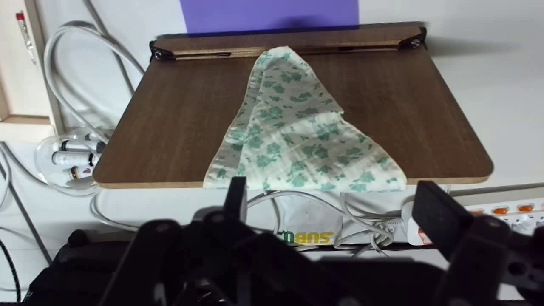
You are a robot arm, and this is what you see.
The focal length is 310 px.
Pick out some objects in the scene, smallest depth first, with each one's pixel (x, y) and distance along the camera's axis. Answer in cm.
1. green floral cloth: [287, 132], 31.0 cm
2. light wooden tray: [387, 85], 38.8 cm
3. red and white pen: [20, 18], 46.7 cm
4. white cable: [98, 24], 47.5 cm
5. small white bottle: [86, 159], 51.4 cm
6. clear plastic container: [67, 163], 52.0 cm
7. small white bottle: [66, 145], 52.9 cm
8. small white bottle: [75, 172], 53.5 cm
9. white power strip: [523, 210], 58.5 cm
10. white cable: [338, 243], 60.8 cm
11. white cable: [4, 192], 62.2 cm
12. white cable: [94, 211], 63.7 cm

